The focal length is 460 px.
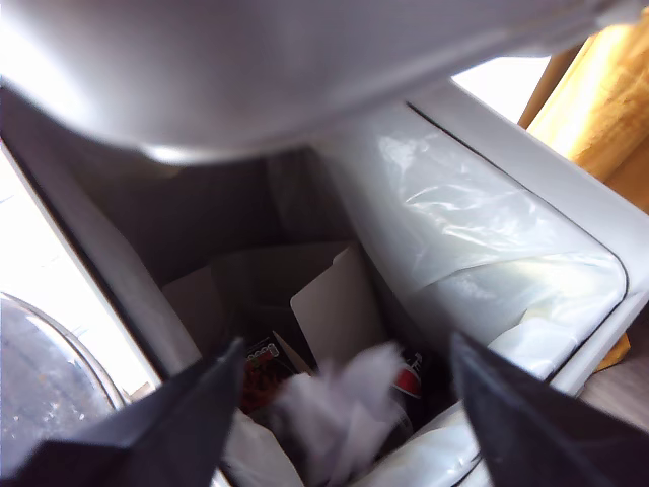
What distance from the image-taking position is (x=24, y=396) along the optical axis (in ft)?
0.65

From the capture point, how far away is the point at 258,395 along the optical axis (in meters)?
0.38

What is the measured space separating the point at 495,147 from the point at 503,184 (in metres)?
0.03

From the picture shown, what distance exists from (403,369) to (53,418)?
0.29m

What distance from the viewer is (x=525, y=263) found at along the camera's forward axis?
27.6 cm

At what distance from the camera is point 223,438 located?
11.4cm

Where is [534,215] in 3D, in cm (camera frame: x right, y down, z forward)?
(11.5, -2.2, 26.6)

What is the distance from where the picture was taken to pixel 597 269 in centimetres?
24.2

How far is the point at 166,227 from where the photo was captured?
453 millimetres

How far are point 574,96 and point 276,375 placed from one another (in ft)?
1.42

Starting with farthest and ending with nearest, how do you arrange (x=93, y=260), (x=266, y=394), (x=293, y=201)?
(x=293, y=201) > (x=266, y=394) > (x=93, y=260)

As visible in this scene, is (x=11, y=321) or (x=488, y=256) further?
(x=488, y=256)

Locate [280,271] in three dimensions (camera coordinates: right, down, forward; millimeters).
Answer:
(-63, 21, 521)

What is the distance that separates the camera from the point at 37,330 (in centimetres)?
21.6

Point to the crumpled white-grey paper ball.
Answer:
(341, 410)

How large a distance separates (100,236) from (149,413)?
16.9 centimetres

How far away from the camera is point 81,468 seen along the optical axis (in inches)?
2.52

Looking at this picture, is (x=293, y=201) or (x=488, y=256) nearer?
(x=488, y=256)

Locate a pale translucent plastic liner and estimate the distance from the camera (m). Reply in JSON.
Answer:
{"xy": [466, 244], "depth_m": 0.311}
